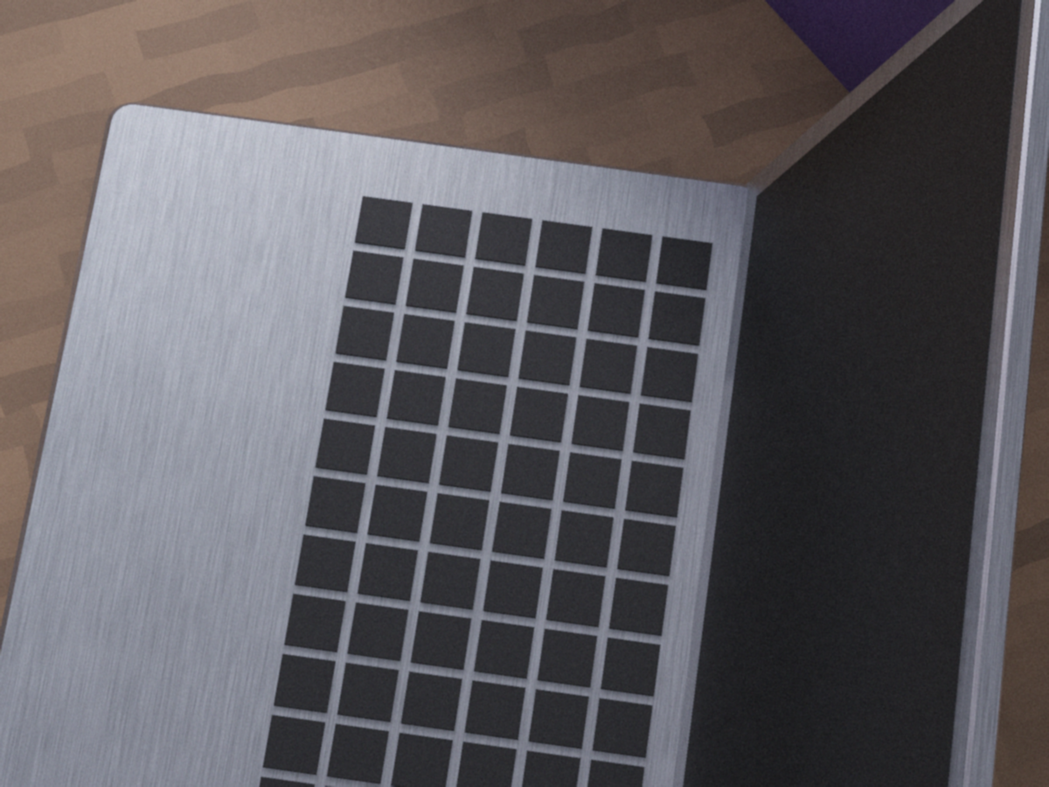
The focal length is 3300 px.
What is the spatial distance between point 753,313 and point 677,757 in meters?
0.138

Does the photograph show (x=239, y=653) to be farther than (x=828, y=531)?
Yes

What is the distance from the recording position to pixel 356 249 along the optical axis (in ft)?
3.385

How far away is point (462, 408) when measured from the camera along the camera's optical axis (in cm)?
101.1

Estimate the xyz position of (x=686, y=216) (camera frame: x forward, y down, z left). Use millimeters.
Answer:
(1038, -56, -51)

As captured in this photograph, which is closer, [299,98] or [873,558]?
[873,558]

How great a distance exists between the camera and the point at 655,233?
1.036 metres

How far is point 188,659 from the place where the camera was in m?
0.981

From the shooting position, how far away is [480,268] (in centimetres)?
102.9

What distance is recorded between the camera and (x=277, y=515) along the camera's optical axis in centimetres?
99.8

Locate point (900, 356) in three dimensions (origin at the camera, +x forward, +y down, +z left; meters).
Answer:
(0.890, -0.010, -0.101)

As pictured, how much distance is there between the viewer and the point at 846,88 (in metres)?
1.069

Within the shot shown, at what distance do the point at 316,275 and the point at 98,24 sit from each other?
0.120 meters

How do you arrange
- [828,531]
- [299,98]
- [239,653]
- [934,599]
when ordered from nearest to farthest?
[934,599] → [828,531] → [239,653] → [299,98]

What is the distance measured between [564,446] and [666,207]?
8.7cm

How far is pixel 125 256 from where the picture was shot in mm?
1029

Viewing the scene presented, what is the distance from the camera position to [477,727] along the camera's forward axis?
3.194 feet

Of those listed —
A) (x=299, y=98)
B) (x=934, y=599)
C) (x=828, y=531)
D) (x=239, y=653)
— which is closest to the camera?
(x=934, y=599)

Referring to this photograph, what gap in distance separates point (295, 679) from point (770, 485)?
0.152 meters

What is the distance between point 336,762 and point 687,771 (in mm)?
103

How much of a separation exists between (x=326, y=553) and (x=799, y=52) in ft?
0.763

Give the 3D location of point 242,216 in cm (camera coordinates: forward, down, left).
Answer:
(103.5, -5.6, 8.8)

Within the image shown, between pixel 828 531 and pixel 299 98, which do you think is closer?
pixel 828 531
